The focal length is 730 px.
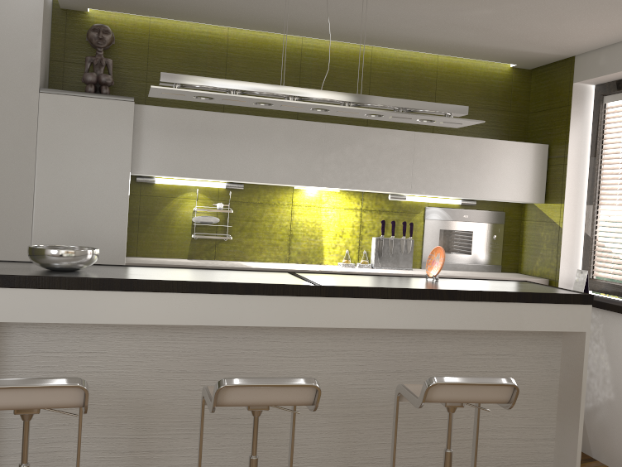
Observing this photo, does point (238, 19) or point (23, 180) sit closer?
point (23, 180)

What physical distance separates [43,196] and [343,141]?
1.92 meters

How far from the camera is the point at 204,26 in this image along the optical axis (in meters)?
5.00

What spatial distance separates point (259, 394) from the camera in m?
2.73

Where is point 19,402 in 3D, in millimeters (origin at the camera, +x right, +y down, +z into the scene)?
(-993, 576, 2537)

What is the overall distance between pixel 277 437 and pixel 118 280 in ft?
3.66

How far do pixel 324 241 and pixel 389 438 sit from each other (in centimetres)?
185

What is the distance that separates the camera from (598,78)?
4856 millimetres

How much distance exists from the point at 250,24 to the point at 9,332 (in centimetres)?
256

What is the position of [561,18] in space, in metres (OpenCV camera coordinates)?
(1.44, -1.23, 4.17)

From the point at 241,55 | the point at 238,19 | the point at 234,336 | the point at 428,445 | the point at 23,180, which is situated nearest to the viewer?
the point at 234,336

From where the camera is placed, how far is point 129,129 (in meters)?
4.46

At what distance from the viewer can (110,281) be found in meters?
3.16

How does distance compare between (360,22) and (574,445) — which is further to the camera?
(360,22)

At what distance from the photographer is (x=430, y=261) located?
163 inches

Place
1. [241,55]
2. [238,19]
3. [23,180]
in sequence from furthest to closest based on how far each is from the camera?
[241,55] > [238,19] > [23,180]

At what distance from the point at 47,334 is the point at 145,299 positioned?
1.63 ft

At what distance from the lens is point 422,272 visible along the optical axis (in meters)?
5.20

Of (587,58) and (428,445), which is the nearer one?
(428,445)

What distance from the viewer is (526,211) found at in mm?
5601

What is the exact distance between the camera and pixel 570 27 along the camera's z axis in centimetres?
435

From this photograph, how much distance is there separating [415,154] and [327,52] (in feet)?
3.17

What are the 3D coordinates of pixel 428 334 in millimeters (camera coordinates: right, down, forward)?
(608, 518, 3768)
